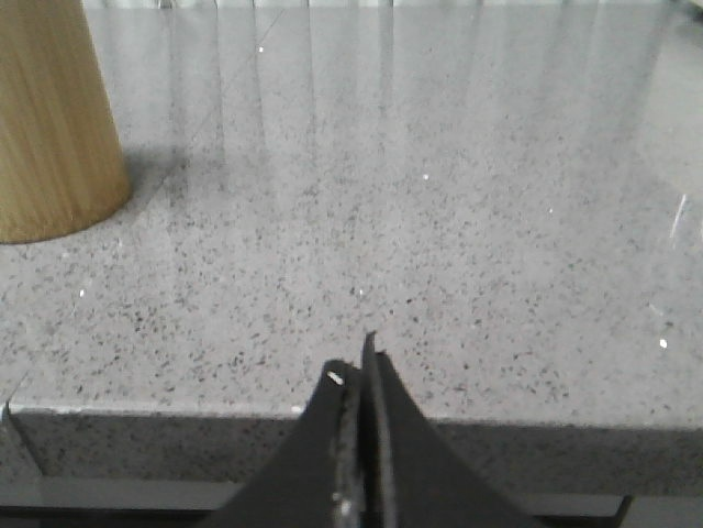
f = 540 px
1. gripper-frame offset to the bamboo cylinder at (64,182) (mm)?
134 millimetres to the left / 13 millimetres up / 147 millimetres forward
